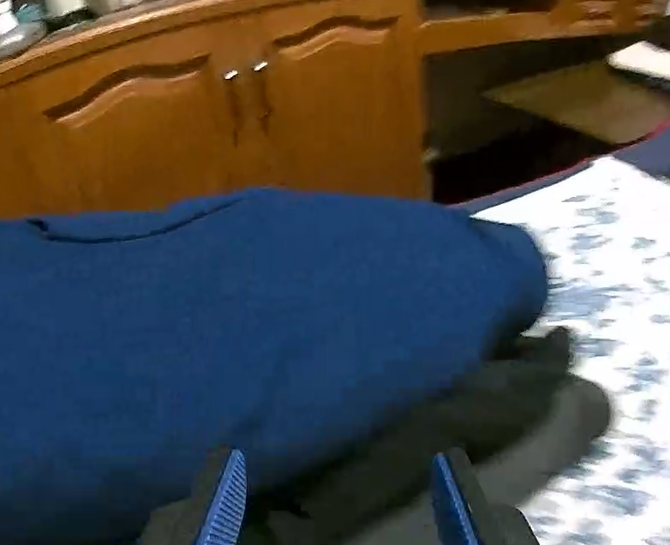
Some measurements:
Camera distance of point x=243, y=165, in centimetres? About 95.8 cm.
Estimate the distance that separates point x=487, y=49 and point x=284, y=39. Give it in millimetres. About 603 mm.
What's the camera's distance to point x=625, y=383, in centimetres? Maybe 37.1 cm.
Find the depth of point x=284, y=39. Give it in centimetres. Looks like 88.2 cm.
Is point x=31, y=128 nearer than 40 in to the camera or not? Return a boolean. True
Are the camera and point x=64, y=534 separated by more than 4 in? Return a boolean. True
